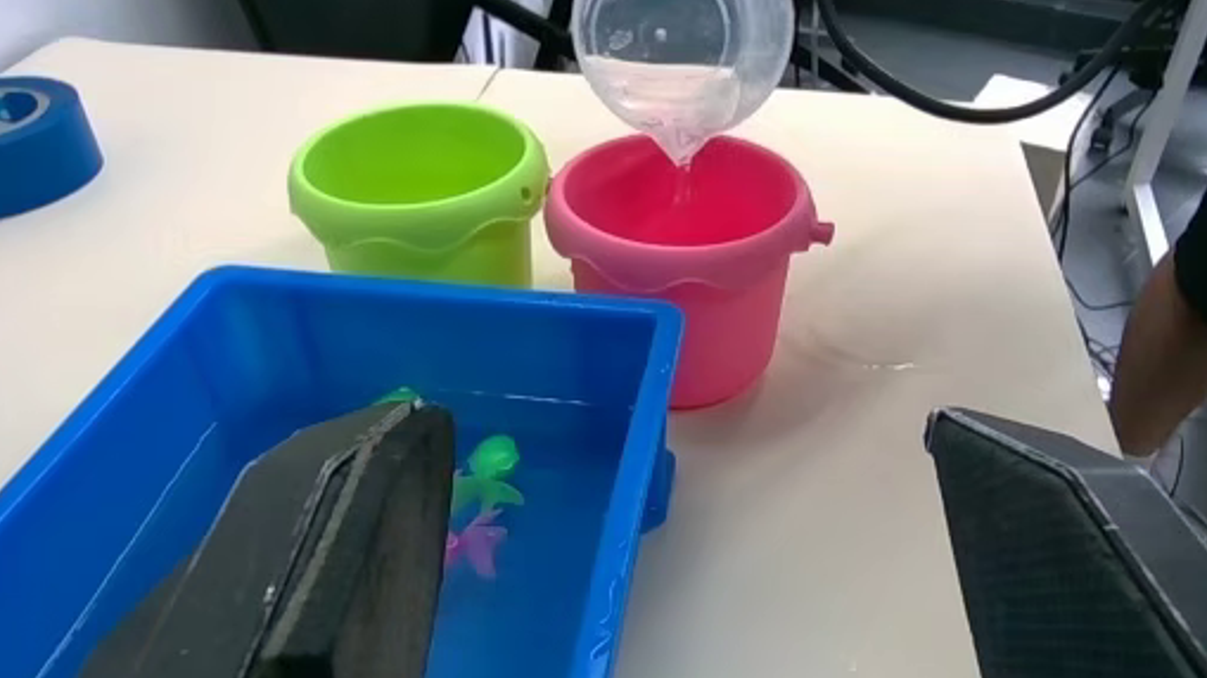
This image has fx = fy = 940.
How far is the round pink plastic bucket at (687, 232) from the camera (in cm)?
45.2
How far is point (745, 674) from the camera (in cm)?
32.6
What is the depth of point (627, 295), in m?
0.392
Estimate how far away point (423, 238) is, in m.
0.408
